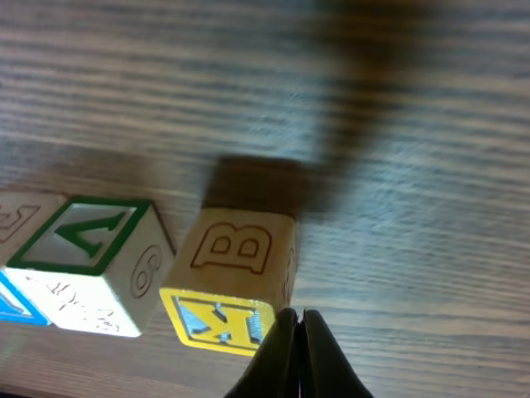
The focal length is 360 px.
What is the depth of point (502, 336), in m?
0.131
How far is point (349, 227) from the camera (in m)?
0.108
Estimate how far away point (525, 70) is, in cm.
7.2
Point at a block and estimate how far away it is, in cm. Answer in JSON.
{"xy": [226, 287], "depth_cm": 8.9}
